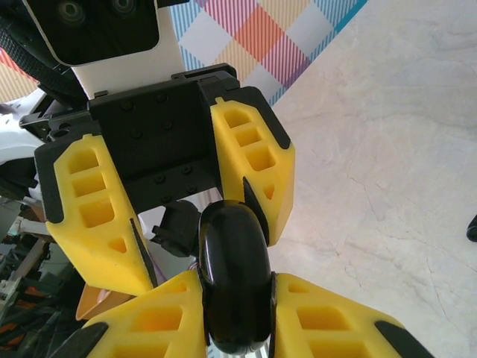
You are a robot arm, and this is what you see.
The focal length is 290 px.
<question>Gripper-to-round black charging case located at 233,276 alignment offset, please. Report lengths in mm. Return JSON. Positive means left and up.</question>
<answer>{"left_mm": 2, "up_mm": 16}</answer>
